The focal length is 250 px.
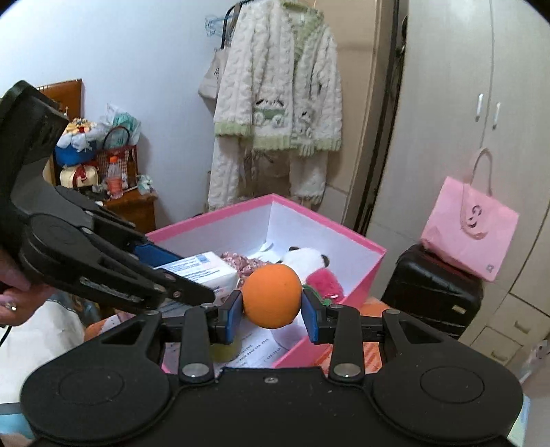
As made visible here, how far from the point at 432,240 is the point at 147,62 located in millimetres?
1477

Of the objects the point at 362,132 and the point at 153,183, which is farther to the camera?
the point at 153,183

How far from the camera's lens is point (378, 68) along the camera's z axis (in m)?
0.88

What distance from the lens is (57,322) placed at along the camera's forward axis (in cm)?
48.8

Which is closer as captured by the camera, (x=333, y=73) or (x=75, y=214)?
(x=75, y=214)

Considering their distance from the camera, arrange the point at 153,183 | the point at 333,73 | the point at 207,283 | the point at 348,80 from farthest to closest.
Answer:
1. the point at 153,183
2. the point at 348,80
3. the point at 333,73
4. the point at 207,283

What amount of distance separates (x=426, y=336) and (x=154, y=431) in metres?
0.08

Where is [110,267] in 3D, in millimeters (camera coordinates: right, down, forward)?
(-87, 15, 119)

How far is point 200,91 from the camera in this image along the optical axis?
3.973 feet

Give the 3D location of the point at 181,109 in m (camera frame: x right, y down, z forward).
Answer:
(-0.488, -0.709, 1.219)

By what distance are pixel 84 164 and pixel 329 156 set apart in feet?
3.77

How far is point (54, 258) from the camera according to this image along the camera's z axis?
9.0 centimetres

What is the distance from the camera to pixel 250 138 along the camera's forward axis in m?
0.88

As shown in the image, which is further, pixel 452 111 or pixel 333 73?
pixel 333 73

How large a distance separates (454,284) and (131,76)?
1624 mm

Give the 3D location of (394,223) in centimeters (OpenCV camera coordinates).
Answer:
(50.2, -6.4, 95.1)

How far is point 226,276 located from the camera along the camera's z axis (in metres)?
0.21

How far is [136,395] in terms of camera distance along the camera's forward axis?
0.04 meters

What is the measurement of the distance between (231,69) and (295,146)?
384 millimetres

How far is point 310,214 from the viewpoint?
37.4 cm

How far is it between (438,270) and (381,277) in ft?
1.18

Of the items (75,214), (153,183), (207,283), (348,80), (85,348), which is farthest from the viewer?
(153,183)

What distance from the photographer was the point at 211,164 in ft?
4.97
